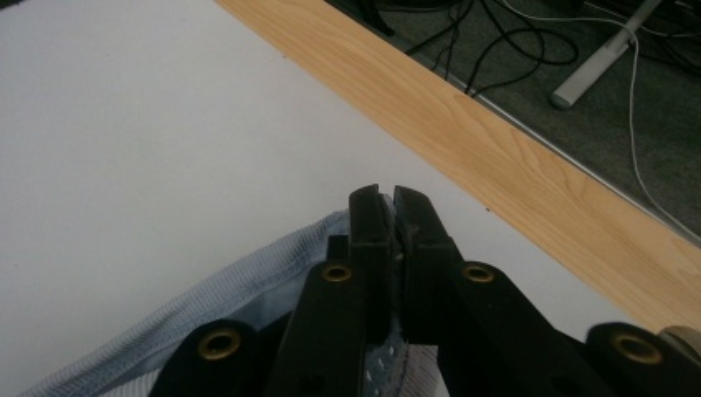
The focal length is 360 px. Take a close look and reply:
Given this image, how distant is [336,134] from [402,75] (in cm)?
10.7

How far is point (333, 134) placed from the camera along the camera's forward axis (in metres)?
0.261

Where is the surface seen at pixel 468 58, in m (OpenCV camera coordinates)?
(0.424, -0.499, 1.267)

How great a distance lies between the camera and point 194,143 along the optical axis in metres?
0.249

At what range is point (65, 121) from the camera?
0.818ft

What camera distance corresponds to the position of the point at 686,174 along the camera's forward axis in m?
1.085

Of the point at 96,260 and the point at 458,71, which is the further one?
the point at 458,71

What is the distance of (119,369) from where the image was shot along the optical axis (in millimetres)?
178

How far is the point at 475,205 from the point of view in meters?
0.239

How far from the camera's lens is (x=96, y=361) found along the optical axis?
175 millimetres

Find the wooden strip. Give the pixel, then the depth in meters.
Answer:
(498, 139), 0.295 meters

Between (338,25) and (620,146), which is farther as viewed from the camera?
(620,146)

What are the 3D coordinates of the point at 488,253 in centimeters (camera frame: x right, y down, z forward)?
(8.7, 3.4, 22.3)

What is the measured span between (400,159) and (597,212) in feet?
0.509

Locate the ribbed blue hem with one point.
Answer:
[250, 290]

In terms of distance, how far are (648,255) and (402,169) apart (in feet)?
0.611

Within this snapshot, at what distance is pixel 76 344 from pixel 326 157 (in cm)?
17.5

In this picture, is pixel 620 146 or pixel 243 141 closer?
pixel 243 141

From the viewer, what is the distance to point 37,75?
0.267 metres
